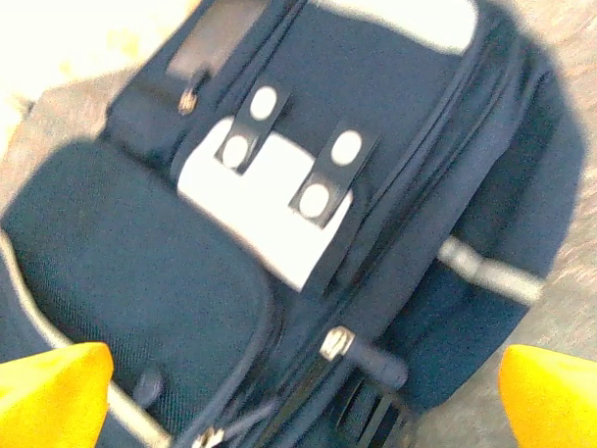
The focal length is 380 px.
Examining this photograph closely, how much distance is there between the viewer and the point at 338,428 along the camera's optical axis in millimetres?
188

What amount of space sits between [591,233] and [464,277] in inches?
3.67

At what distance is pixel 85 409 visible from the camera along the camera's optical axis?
0.277 ft

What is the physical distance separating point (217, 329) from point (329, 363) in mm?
60

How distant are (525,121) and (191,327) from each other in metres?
0.212

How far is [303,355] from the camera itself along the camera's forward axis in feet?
0.645

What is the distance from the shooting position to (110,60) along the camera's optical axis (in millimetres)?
545

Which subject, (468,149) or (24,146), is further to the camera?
(24,146)

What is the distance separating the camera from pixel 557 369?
0.248 feet

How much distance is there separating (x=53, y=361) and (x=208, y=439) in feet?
0.429

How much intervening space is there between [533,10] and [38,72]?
0.672 metres

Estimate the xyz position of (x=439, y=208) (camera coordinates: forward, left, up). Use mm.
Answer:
(199, -74, 8)

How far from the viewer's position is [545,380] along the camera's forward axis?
7.6 cm

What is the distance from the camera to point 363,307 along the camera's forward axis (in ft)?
0.643

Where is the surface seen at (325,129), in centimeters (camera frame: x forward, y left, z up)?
(21.5, -1.6, 5.3)

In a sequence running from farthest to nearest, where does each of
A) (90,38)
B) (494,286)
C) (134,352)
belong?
(90,38), (134,352), (494,286)

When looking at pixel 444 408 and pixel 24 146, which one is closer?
pixel 444 408

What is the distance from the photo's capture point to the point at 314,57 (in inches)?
9.00

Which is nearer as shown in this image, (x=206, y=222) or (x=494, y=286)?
(x=494, y=286)

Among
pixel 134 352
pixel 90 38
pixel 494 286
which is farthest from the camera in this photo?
pixel 90 38

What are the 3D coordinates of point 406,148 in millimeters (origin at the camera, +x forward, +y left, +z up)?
(199, -56, 40)

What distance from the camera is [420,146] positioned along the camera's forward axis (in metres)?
0.197

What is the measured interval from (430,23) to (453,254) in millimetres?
128
